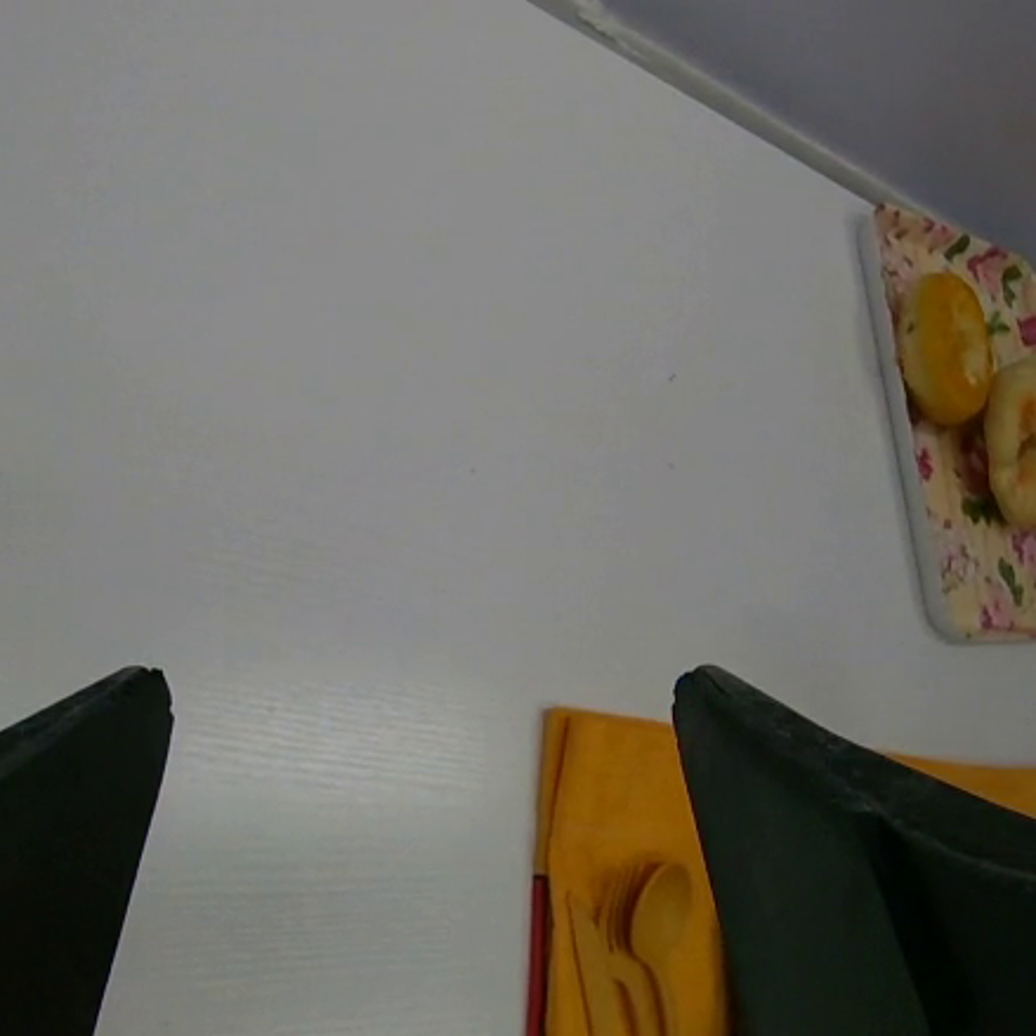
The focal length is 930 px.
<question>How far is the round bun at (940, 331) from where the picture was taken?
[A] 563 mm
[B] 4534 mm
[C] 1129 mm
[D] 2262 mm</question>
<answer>[A]</answer>
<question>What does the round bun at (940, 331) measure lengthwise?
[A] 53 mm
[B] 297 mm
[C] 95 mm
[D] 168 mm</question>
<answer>[C]</answer>
